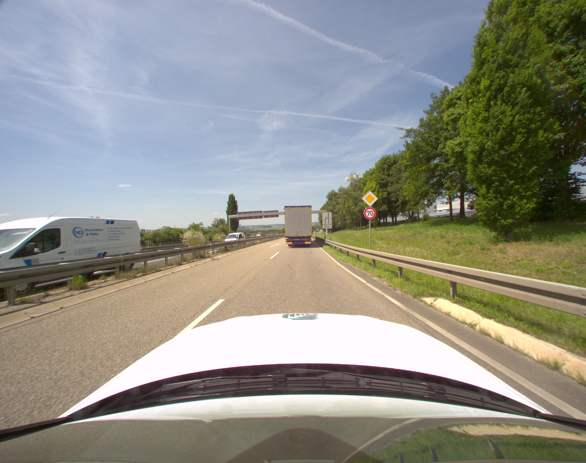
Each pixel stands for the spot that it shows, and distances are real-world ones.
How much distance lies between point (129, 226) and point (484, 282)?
507 inches

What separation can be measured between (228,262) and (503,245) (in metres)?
12.0

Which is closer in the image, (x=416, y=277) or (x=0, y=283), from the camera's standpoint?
(x=0, y=283)

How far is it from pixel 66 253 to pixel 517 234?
17697 mm

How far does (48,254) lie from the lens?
6.93 metres

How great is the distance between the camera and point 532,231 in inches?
392

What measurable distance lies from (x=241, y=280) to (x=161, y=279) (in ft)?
9.89

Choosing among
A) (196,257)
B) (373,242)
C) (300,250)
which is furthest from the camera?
(373,242)

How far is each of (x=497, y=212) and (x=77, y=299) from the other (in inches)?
549

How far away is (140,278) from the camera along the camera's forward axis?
7.29 metres

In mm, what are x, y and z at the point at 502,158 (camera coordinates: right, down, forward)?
(7522, -2583, 8032)

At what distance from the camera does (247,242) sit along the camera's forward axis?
80.9 feet

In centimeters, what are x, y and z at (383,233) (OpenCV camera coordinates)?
(878, 34, 2214)

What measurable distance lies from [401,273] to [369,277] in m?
1.17

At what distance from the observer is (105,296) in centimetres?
558

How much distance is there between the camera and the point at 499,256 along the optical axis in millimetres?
7669

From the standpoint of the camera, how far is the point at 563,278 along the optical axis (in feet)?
18.2

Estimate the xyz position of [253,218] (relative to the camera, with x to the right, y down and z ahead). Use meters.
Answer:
(-11.49, -3.07, 57.41)

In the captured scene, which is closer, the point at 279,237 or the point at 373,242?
the point at 373,242

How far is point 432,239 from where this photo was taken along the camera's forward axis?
13.0 m

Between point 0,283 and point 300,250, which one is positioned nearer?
point 0,283

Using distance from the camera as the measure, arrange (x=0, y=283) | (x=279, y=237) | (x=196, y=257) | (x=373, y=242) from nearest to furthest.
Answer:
(x=0, y=283) → (x=196, y=257) → (x=373, y=242) → (x=279, y=237)

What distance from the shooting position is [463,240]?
10.5 m
